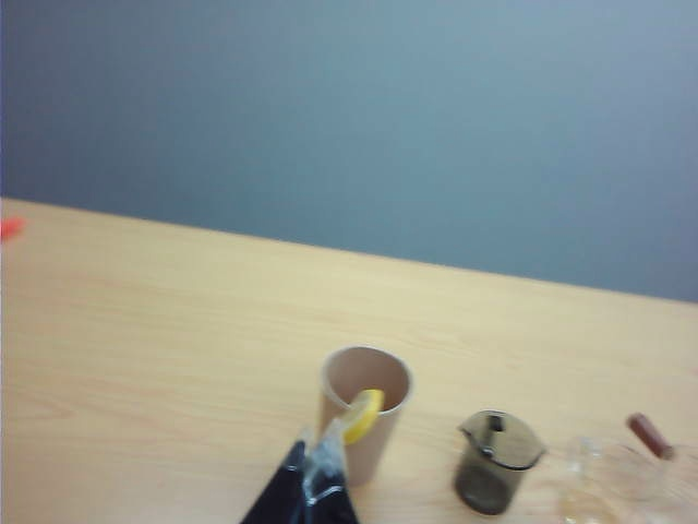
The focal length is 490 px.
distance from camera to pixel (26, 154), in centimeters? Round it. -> 105 cm from the camera.
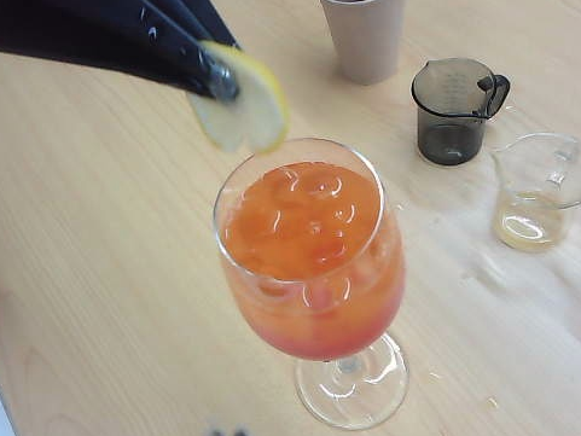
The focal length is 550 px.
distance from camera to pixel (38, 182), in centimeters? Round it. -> 52 cm from the camera.
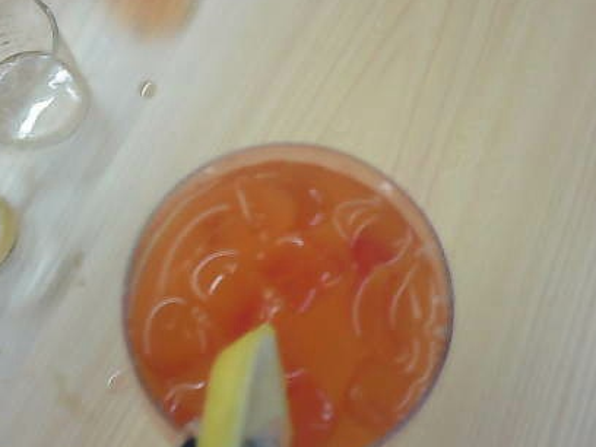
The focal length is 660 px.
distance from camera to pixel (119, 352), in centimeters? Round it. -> 32 cm from the camera.
